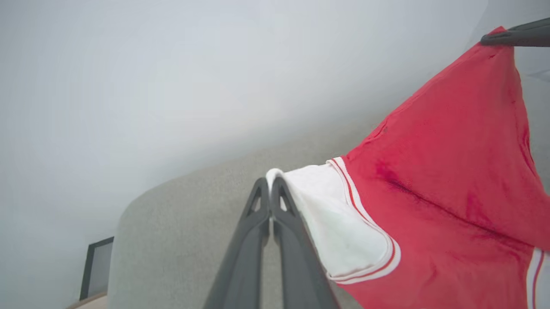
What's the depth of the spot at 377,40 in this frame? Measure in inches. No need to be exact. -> 18in
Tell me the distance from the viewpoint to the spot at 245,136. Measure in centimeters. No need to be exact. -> 56cm
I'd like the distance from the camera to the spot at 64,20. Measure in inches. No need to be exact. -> 11in
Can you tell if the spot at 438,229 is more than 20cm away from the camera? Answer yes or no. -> yes
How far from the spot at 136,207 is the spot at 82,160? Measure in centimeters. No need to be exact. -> 21cm
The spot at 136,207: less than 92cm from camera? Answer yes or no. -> yes
